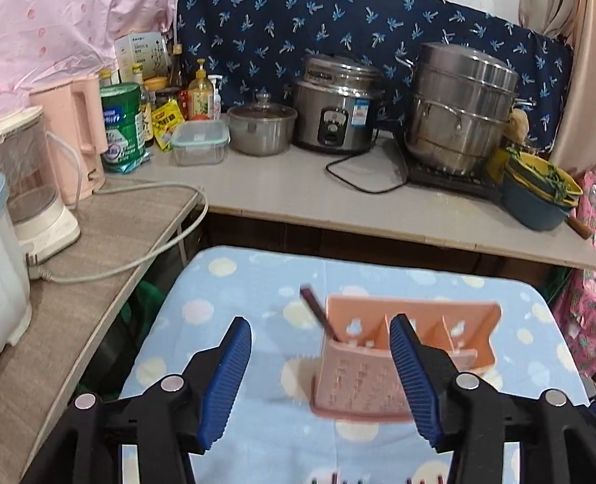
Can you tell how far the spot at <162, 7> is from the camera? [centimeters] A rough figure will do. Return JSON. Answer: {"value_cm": 77}
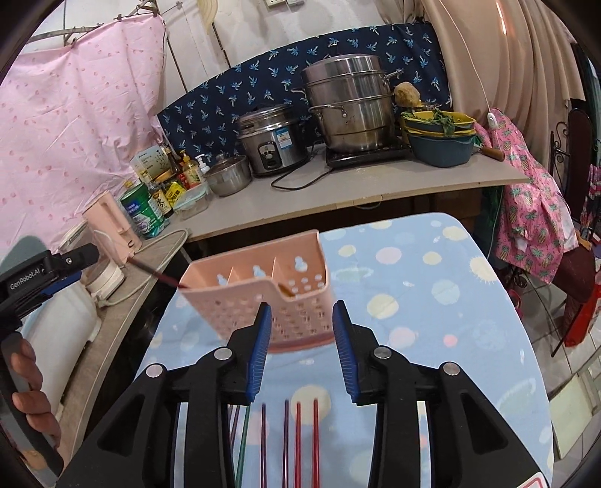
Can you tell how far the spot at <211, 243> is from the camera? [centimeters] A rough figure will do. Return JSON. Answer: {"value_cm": 73}
